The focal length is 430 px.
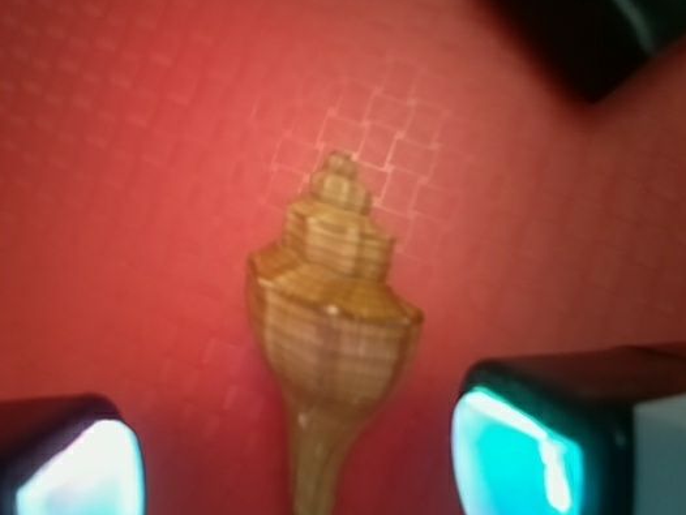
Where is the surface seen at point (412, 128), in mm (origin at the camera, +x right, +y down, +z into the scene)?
(16, -30, 103)

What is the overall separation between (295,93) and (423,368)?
0.233 feet

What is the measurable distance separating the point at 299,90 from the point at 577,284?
79 millimetres

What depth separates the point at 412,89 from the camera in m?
0.103

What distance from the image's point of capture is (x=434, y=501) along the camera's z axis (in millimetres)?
96

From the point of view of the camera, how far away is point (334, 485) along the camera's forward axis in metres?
0.089

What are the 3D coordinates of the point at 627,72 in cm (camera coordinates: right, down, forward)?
(6.0, -3.9, 9.0)

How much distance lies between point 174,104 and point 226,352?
6.1 centimetres

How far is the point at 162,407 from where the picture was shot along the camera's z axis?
0.096 m

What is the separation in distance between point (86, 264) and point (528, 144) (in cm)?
10.9

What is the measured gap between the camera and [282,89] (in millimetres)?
103

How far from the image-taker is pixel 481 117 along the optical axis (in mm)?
103

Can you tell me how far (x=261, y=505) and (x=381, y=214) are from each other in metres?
0.073

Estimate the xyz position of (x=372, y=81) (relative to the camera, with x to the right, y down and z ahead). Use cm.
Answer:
(0.7, -4.2, 10.3)

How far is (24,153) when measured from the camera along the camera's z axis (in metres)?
0.100

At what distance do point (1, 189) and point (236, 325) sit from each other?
70mm

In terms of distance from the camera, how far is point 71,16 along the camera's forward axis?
0.338 ft

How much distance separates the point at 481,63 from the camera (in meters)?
0.104
